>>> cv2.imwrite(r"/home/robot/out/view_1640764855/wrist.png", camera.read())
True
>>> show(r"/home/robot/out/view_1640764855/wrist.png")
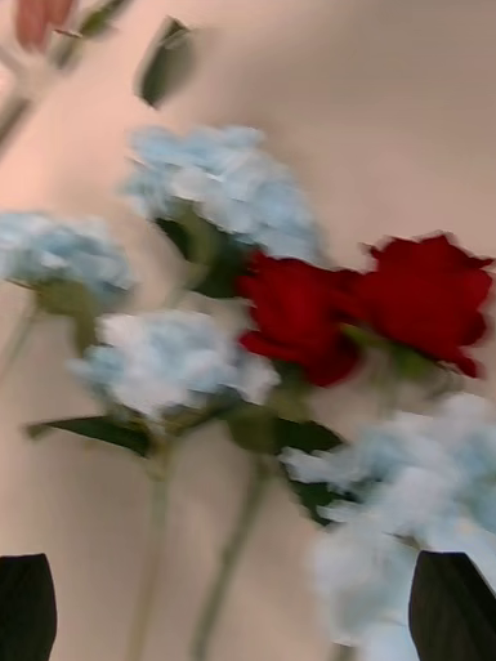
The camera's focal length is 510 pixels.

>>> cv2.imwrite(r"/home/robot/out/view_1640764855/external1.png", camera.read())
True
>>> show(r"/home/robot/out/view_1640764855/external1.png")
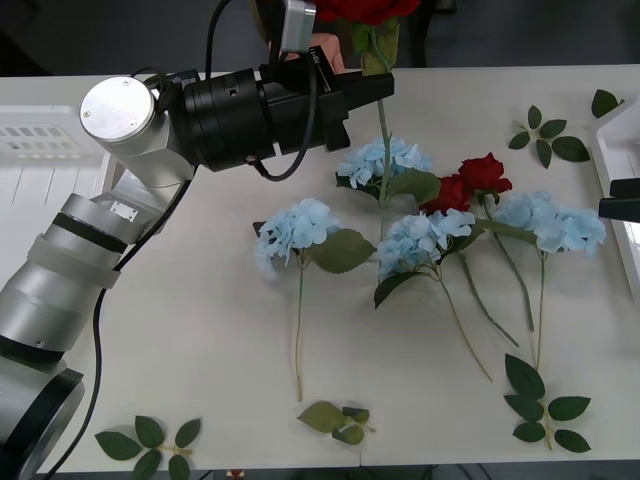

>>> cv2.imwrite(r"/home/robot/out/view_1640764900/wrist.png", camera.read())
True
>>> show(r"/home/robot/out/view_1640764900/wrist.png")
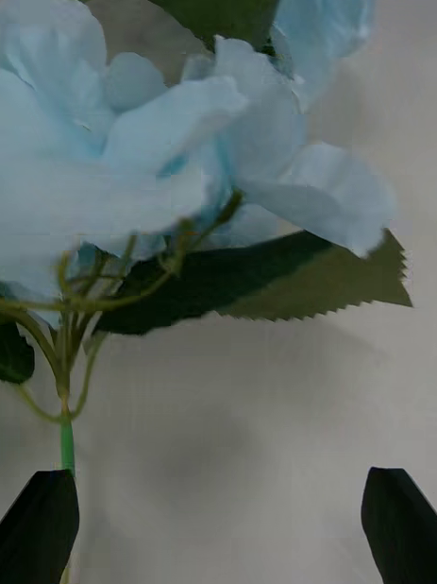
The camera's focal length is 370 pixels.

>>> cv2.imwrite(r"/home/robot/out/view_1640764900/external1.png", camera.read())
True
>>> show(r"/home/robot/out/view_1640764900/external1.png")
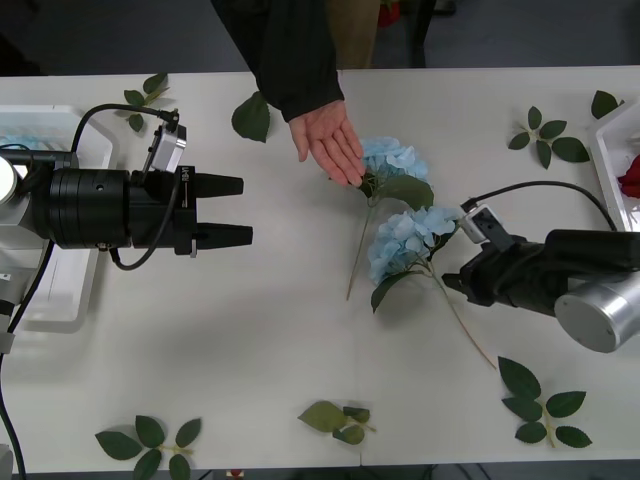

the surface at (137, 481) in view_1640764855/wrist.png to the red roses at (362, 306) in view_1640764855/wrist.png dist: 22.1 cm
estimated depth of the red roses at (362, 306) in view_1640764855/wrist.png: 28.4 cm
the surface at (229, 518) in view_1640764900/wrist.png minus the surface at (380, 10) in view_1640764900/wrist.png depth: -3.2 cm
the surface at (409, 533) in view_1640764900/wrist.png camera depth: 7.9 cm
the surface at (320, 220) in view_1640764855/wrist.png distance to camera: 39.4 cm
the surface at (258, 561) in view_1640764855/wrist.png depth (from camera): 32.0 cm
